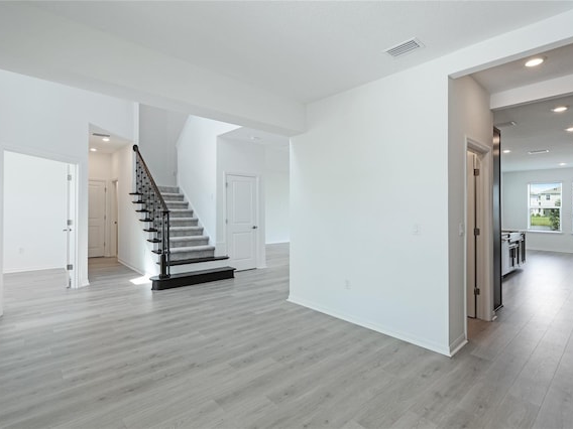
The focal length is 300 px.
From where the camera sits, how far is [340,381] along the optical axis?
2394 mm

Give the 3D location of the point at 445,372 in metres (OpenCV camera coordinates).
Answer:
(1.31, 1.31, 2.54)

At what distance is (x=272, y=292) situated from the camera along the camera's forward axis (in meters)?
4.96

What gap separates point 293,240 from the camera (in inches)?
178

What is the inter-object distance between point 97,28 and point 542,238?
1319 cm

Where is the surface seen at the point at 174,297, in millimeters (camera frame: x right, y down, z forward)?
(-1726, 1274, 4600)

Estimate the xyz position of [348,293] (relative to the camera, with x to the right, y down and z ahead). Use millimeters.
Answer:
(758, 974, 3748)

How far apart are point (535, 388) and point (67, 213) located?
6.50 m

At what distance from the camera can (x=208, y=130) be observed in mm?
6740

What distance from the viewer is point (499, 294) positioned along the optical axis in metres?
4.19

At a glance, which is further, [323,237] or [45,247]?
[45,247]

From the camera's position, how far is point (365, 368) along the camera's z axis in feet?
8.53

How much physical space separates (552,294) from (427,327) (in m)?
3.48

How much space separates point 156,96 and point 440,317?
3396 mm

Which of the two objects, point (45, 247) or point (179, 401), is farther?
point (45, 247)

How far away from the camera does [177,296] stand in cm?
465

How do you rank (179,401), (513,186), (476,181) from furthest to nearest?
(513,186) → (476,181) → (179,401)

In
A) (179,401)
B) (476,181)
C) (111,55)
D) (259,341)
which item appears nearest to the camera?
(179,401)

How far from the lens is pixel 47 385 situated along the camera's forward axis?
227cm

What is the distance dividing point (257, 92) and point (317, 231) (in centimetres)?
193

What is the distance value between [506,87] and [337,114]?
76.6 inches

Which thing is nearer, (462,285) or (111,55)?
(111,55)

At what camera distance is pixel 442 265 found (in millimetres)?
2908
